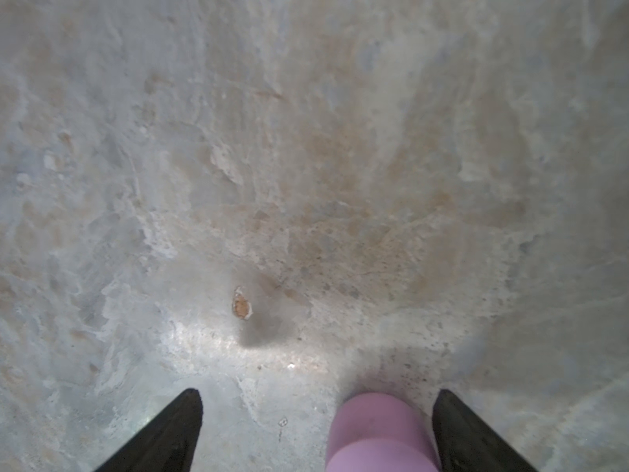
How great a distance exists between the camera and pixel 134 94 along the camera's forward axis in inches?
3.80

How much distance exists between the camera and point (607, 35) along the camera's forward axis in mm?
75

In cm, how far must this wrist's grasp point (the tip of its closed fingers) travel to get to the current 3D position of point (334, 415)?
2.6

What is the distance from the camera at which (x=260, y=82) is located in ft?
0.294

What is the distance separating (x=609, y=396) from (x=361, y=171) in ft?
0.377

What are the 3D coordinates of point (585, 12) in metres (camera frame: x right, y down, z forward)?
(0.071, -0.055, 0.075)

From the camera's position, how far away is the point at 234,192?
9.8cm

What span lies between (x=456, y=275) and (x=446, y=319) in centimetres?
1.6

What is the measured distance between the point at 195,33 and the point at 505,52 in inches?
3.70

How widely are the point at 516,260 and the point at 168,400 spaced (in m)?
0.155

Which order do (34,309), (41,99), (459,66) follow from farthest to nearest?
(34,309)
(41,99)
(459,66)

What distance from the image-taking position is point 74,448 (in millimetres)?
137

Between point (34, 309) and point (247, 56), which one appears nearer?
point (247, 56)

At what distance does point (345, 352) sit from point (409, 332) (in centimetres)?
2.6

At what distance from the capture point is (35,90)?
0.333ft

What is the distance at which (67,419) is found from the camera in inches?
5.25

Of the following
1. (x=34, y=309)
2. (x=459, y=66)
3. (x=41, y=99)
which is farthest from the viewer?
(x=34, y=309)

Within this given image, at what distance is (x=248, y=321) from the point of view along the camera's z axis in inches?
4.20

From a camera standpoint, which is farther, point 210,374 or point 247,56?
point 210,374

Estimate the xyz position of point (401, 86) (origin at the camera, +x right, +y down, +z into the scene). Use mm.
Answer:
(27, -42, 84)

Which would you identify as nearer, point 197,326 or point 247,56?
point 247,56

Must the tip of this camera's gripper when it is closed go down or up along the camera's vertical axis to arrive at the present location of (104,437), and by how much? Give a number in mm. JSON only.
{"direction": "down", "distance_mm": 43}

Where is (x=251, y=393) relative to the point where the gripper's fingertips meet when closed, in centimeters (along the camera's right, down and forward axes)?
(-2.6, 0.9, 2.3)

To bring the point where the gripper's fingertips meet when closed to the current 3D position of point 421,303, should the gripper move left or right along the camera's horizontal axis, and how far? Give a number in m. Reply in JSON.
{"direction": "right", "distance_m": 0.041}

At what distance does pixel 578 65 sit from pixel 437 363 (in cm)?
9.5

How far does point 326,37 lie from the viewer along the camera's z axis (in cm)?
8.5

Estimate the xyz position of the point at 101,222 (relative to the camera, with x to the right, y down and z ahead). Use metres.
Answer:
(-0.087, -0.005, 0.108)
